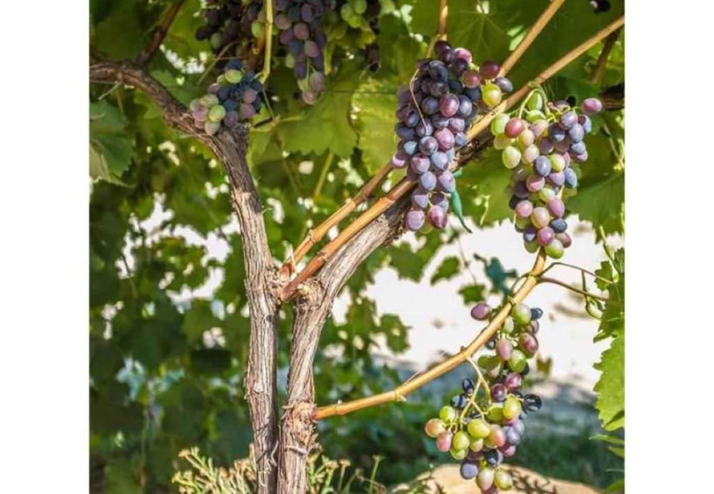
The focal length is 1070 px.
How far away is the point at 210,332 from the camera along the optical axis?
1.91 metres

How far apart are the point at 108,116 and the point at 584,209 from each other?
54cm

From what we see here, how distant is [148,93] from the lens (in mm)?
1044

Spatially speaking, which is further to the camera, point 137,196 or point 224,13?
point 137,196

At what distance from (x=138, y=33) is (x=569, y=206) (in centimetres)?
60

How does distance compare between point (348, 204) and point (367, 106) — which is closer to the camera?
point (348, 204)

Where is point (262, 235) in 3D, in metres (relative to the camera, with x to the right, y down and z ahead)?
(-0.08, -0.01, 0.89)

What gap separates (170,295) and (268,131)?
990mm

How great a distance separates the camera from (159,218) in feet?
7.73

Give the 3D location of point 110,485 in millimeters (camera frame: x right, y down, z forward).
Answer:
(-368, 356, 1604)

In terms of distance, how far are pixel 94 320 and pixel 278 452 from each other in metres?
1.02

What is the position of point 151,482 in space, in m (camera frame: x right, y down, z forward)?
(-0.33, 0.38, 1.74)

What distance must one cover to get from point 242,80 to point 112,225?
83 cm

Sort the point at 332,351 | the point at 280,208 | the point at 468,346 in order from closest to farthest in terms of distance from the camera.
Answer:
the point at 468,346 → the point at 280,208 → the point at 332,351

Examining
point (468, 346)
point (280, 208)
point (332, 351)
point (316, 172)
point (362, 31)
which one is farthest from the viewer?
point (332, 351)

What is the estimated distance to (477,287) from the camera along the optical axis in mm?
2029

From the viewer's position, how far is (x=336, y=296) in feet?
2.87

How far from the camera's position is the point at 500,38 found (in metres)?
0.97

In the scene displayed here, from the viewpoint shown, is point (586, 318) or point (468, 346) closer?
point (468, 346)

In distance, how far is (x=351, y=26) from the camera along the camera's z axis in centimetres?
107

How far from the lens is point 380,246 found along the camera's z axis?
0.87 m

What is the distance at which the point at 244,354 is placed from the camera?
197cm

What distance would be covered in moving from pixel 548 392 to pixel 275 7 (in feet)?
7.29
